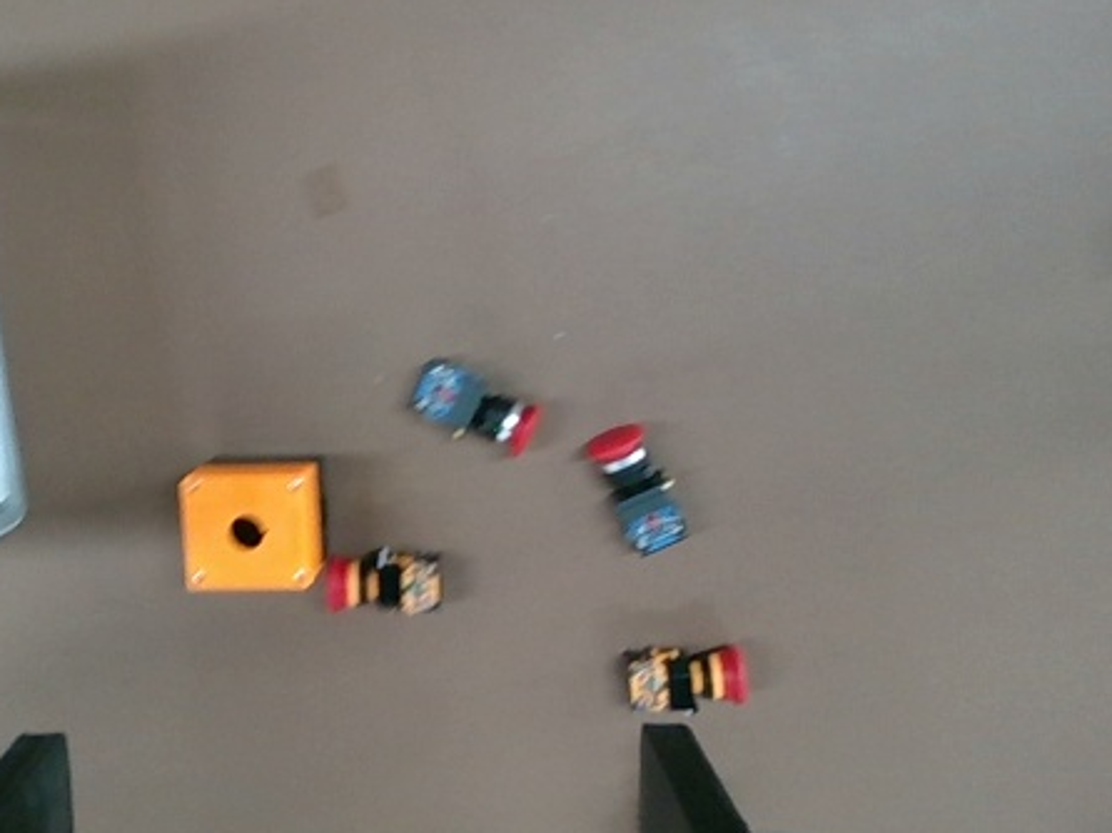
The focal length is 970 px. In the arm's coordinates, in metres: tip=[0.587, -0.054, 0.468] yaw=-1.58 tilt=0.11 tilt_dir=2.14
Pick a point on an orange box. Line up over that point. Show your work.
Orange box: at (250, 527)
Spot straight below the gripper: (469, 378)
Error right in the picture ~ -0.135 m
Error up in the picture ~ -0.088 m
Picture right, in the arm's axes = (cos(yaw), sin(yaw)) = (cos(-1.58), sin(-1.58)) = (-0.009, -1.000)
Picture up, in the arm's axes = (-sin(yaw), cos(yaw)) = (1.000, -0.009)
Move = error right * picture right + error up * picture up = -0.135 * (-0.009, -1.000) + (-0.088) * (1.000, -0.009) = (-0.087, 0.136) m
Goal = tip + move = (0.587, -0.054) + (-0.087, 0.136) = (0.500, 0.082) m
Distance to move = sqrt((-0.087)**2 + 0.136**2) = 0.161 m
Already lined up (within 0.02 m)? 0.161 >= 0.02, so no
